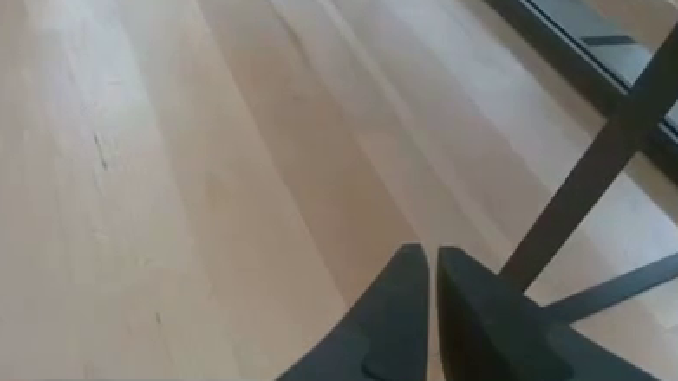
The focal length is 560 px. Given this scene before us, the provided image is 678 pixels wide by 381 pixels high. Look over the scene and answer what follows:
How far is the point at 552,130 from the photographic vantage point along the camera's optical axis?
0.354m

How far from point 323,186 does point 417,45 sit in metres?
0.165

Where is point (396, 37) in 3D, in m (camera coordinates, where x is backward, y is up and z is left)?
(-0.388, 0.106, -0.040)

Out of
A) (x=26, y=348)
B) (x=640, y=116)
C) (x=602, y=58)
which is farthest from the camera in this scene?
(x=602, y=58)

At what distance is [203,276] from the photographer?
0.719 ft

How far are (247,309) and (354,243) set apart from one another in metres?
0.058

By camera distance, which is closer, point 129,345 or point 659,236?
point 129,345

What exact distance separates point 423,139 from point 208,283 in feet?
0.494

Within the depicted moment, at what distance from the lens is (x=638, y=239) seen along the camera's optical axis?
0.973 ft

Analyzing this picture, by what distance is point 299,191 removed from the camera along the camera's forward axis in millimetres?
263

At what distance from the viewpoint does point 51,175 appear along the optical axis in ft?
0.773

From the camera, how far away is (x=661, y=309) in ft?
0.866

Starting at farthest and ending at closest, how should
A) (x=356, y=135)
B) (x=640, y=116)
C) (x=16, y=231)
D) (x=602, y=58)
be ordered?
(x=602, y=58) > (x=356, y=135) > (x=16, y=231) > (x=640, y=116)

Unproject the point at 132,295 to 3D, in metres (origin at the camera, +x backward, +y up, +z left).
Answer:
(-0.206, -0.038, 0.074)

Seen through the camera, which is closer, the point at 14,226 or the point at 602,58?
the point at 14,226

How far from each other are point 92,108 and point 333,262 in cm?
13.5

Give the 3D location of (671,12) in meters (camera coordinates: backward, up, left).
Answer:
(-0.124, 0.041, -0.076)

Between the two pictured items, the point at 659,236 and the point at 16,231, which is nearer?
the point at 16,231

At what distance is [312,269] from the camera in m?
0.234

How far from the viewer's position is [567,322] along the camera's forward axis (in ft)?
0.801

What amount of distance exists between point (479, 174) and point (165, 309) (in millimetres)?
177

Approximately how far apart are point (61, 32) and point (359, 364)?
30.0 cm

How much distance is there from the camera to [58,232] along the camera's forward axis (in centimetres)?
21.8
